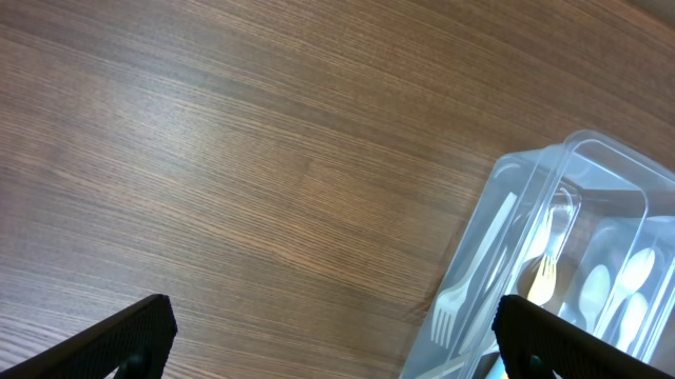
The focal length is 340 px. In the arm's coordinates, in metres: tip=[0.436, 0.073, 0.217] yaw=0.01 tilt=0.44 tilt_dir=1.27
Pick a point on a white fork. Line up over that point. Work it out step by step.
White fork: pixel (450, 299)
Spot straight below the gripper: (302, 217)
Error right in the image ≈ 0.151 m
Error up in the image ≈ -0.085 m
Image right, in the arm's axes = (cos(yaw), sin(yaw)) = (cos(0.01), sin(0.01)) = (1.000, 0.010)
Image up, in the arm's axes = (-sin(yaw), cos(yaw)) = (-0.010, 1.000)
Move = error right · image right + error up · image up = 0.151 · (1.000, 0.010) + (-0.085) · (-0.010, 1.000) = (0.152, -0.083) m
New position = tip + move = (0.436, 0.073) + (0.152, -0.083) = (0.588, -0.010) m
Distance to move = √(0.152² + (-0.083)²) = 0.173 m
Lined up already (within 0.02 m)? 0.173 ≥ 0.02, so no
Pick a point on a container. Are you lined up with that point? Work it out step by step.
Container: pixel (575, 206)
Spot straight below the gripper: (302, 217)
Error right in the image ≈ 0.287 m
Error up in the image ≈ 0.010 m
Image right, in the arm's axes = (cos(yaw), sin(yaw)) = (cos(0.01), sin(0.01)) = (1.000, 0.010)
Image up, in the arm's axes = (-sin(yaw), cos(yaw)) = (-0.010, 1.000)
Move = error right · image right + error up · image up = 0.287 · (1.000, 0.010) + 0.010 · (-0.010, 1.000) = (0.287, 0.013) m
New position = tip + move = (0.436, 0.073) + (0.287, 0.013) = (0.723, 0.086) m
Distance to move = √(0.287² + 0.013²) = 0.287 m
Lined up (within 0.02 m)? 0.287 ≥ 0.02, so no
